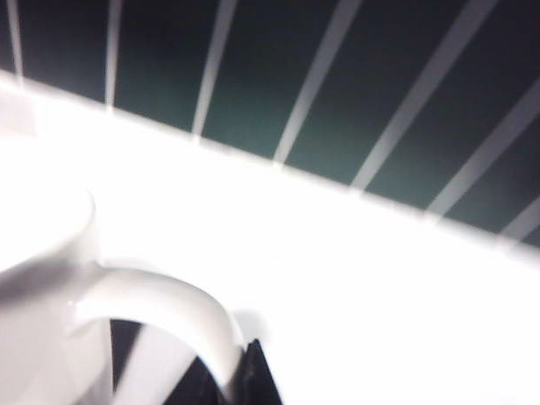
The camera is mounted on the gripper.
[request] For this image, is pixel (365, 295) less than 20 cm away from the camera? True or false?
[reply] False
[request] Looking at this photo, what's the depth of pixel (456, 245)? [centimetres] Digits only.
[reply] 37.9
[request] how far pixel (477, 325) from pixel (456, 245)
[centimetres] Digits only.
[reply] 7.7
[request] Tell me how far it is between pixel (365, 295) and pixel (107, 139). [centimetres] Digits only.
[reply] 27.2
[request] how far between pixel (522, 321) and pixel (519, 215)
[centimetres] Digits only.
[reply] 11.3
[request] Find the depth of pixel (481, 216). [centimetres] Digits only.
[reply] 37.5
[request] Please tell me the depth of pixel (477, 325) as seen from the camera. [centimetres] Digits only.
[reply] 37.6
